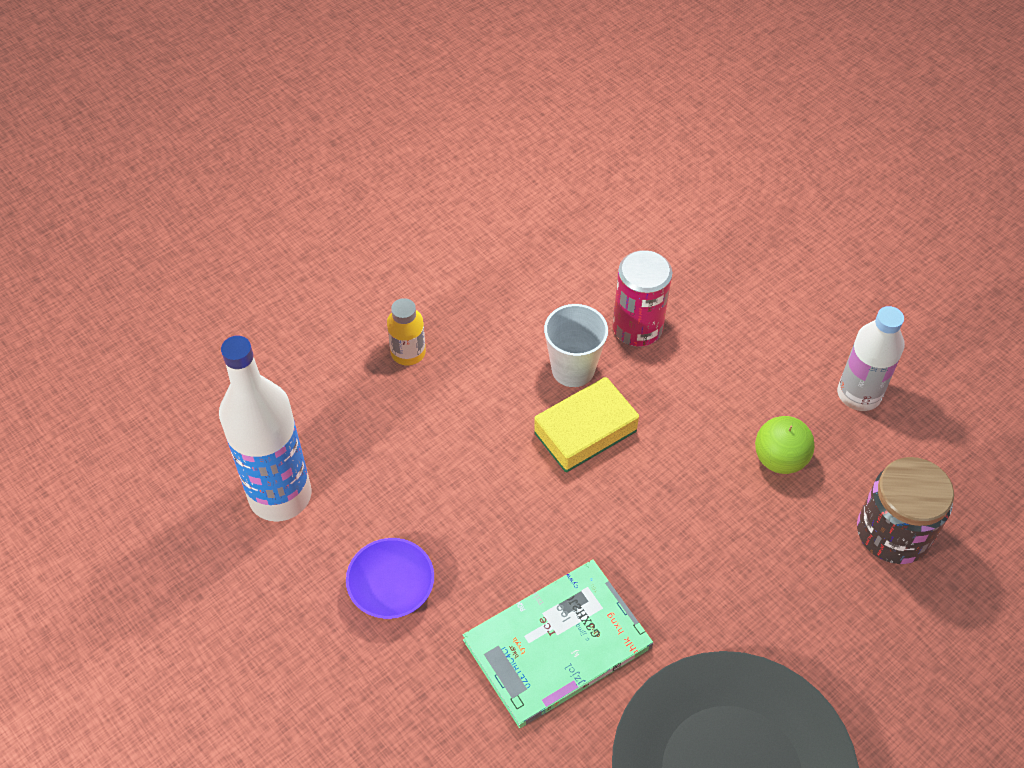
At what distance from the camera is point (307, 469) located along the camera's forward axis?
5.154ft

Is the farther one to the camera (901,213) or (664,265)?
(901,213)

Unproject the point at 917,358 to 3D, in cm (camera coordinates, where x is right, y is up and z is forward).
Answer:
(52.1, 3.3, 166.5)

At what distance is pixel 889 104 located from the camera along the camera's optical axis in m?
1.920

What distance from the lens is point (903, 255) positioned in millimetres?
1760

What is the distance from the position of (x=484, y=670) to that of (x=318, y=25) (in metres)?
1.086

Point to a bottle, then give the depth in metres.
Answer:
[262, 437], 1.378 metres

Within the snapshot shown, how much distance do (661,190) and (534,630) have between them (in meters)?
0.694

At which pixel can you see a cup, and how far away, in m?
(575,337), 1.643 m

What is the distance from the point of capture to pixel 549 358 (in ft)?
5.457

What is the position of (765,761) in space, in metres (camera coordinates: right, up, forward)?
(0.268, -0.399, 1.370)

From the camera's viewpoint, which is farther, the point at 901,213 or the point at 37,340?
the point at 901,213

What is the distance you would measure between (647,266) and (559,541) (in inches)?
13.97

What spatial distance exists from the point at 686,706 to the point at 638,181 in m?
0.769

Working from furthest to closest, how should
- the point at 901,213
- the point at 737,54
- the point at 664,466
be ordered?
the point at 737,54 → the point at 901,213 → the point at 664,466

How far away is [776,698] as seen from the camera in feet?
4.594

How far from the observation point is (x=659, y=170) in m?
1.846

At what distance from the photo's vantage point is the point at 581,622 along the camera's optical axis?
4.739 feet

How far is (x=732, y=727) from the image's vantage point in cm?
139.0
